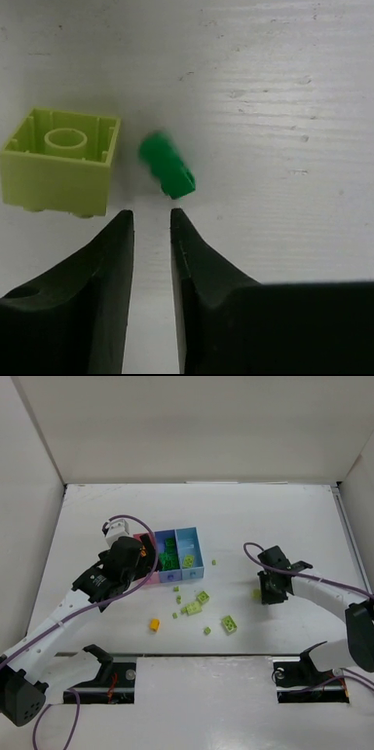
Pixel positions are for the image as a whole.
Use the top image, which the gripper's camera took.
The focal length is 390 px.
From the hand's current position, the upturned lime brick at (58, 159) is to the left.
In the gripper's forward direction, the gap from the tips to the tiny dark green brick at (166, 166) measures 1 centimetre.
